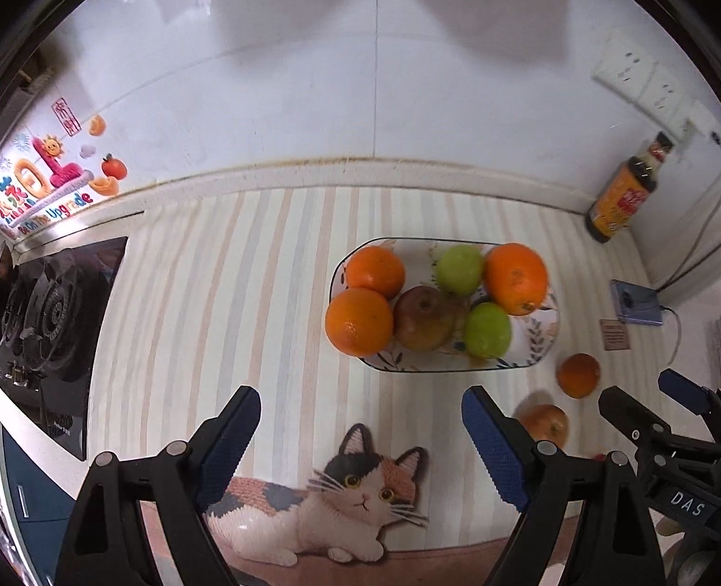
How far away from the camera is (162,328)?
318 mm

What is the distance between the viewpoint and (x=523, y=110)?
0.266 metres

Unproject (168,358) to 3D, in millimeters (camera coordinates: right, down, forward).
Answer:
(-247, 81, 301)

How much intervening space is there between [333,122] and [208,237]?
23.9 cm

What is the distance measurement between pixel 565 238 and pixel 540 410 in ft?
0.966

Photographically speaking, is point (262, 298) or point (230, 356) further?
point (262, 298)

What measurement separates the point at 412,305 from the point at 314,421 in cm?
15.6

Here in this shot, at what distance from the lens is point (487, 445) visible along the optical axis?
0.084 m

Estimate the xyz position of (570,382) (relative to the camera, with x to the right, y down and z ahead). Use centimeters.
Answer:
(24.1, 9.8, 25.2)

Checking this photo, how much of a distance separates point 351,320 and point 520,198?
359 millimetres

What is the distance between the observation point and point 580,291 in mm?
335

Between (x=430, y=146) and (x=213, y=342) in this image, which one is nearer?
(x=213, y=342)

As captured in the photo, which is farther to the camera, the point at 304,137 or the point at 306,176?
the point at 306,176

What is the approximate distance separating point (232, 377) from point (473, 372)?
10.74 inches

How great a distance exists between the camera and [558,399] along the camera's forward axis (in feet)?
0.898

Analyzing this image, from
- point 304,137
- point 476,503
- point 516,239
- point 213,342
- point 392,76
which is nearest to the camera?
point 476,503

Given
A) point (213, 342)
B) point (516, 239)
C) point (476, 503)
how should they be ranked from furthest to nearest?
point (516, 239) > point (213, 342) > point (476, 503)

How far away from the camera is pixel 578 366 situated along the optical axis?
0.247 m

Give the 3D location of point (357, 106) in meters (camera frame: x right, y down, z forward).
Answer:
(-0.003, -0.226, 0.295)

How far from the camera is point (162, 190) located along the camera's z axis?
38.3 centimetres

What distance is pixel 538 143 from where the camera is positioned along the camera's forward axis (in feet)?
1.009

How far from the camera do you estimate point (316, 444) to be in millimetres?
264
